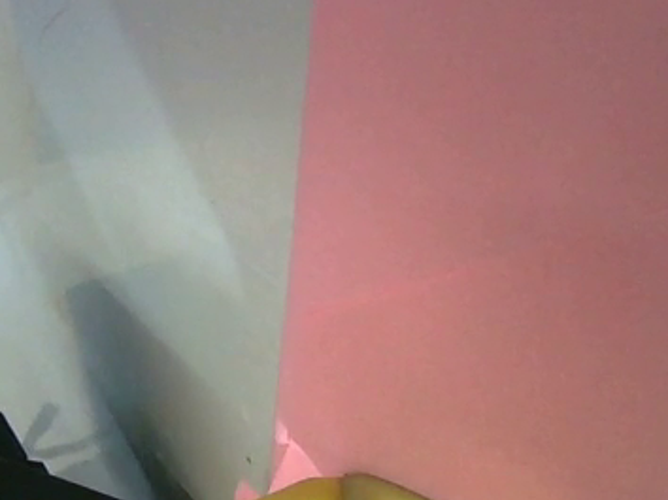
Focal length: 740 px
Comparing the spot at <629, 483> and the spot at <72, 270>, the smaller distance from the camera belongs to the spot at <629, 483>.
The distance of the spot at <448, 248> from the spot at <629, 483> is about 1 inch.
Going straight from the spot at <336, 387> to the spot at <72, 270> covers 5 inches.
